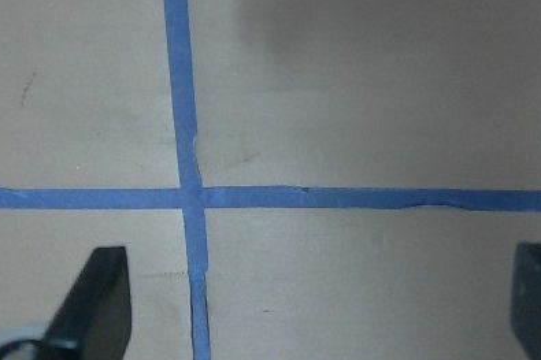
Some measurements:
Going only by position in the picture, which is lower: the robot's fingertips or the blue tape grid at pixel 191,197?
The robot's fingertips are lower in the picture.
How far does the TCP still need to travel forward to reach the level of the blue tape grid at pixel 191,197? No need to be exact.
0.12 m or so.
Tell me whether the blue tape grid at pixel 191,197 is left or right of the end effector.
Should be left.
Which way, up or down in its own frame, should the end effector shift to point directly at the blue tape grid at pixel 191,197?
It's down.
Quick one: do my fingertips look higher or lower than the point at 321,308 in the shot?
The fingertips are higher in the shot.
